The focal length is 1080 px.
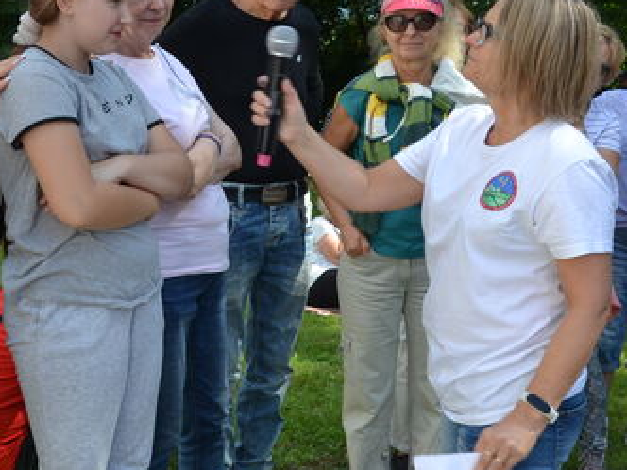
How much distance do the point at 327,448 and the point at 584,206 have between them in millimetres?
3047

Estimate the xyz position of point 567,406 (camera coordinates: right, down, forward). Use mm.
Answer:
(562, 380, 2558)

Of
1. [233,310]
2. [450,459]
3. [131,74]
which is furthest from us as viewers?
[233,310]

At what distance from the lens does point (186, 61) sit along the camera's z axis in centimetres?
394

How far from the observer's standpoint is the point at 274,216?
12.9ft

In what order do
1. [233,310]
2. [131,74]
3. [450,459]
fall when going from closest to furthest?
[450,459], [131,74], [233,310]

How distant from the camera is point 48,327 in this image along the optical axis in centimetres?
268

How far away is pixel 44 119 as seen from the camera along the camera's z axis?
8.24ft

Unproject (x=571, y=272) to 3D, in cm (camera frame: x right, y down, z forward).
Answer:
(54, 8, 240)

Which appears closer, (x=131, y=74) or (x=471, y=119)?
(x=471, y=119)

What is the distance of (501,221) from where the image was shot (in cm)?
248

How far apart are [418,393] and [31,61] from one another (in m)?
2.20

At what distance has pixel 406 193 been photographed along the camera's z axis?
116 inches

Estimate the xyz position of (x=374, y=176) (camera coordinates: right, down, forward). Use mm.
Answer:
(163, -161, 2960)

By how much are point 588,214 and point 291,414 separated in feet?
11.4

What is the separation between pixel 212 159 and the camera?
314 cm

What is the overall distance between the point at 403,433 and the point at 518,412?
2.24 metres

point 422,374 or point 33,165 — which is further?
point 422,374

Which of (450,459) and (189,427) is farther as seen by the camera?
(189,427)

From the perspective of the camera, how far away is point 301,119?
3009mm

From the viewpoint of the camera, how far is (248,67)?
3925mm

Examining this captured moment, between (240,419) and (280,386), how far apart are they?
24 cm

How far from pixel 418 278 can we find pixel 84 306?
1613 millimetres
